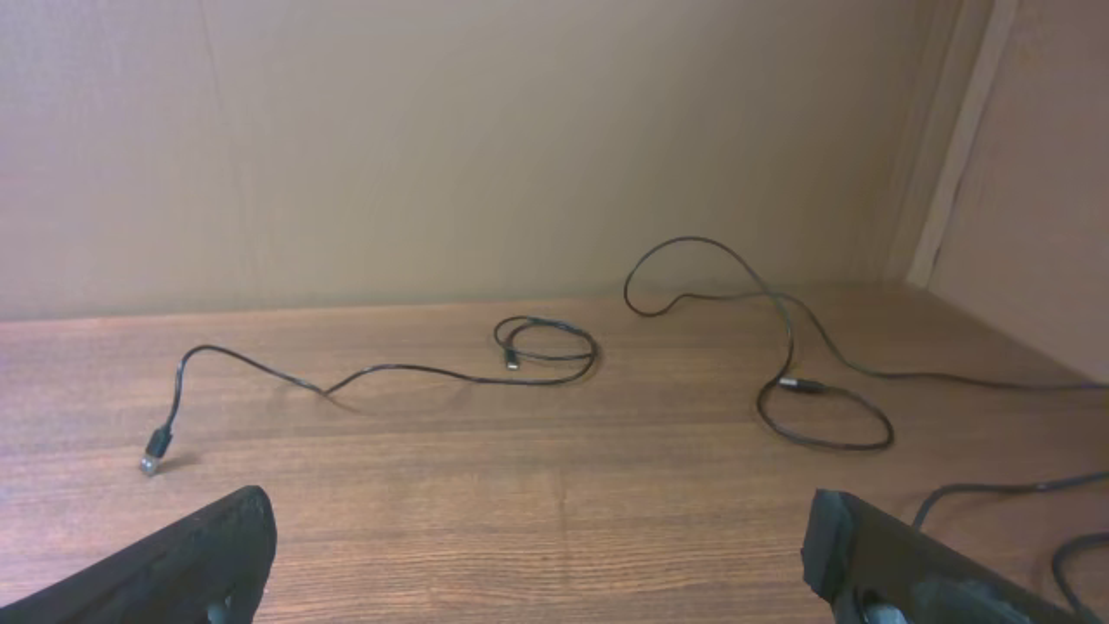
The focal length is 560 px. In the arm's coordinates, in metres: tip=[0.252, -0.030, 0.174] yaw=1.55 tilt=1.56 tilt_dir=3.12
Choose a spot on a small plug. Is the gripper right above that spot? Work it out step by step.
Small plug: at (160, 439)
Spot straight below the gripper: below the image
Offset right in the image ≈ -0.267 m
Offset up in the image ≈ 0.234 m
Image right, in the arm's axes = (cos(yaw), sin(yaw)) = (cos(1.55), sin(1.55)) = (0.021, 1.000)
Image up, in the arm's axes = (-sin(yaw), cos(yaw)) = (-1.000, 0.021)
Move = offset right · image right + offset up · image up = -0.267 · (0.021, 1.000) + 0.234 · (-1.000, 0.021) = (-0.240, -0.262) m
Goal = tip + move = (0.252, -0.030) + (-0.240, -0.262) = (0.012, -0.292) m
Distance to move = √((-0.240)² + (-0.262)²) = 0.355 m
Lined up (within 0.02 m)? 0.355 ≥ 0.02, so no
